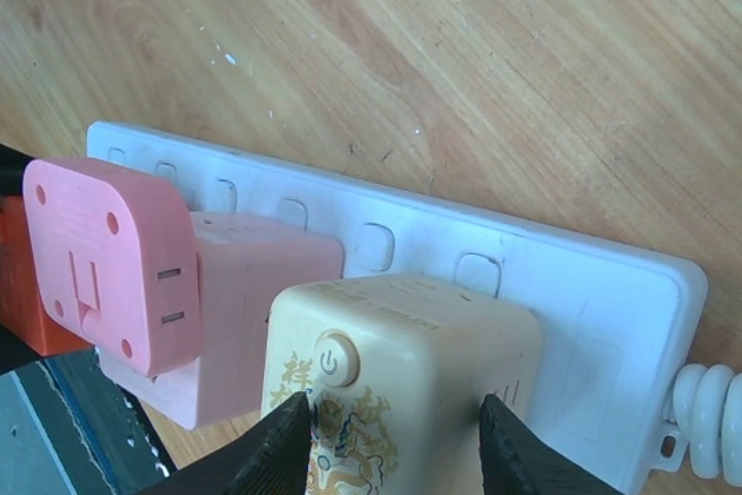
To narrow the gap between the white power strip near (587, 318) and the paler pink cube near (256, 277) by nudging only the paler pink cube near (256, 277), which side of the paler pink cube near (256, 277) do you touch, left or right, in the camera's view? Left.
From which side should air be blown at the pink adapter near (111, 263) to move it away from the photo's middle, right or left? Right.
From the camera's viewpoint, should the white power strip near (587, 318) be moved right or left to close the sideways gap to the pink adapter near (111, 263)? Left.
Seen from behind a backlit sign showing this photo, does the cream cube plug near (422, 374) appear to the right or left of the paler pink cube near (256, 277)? Left.
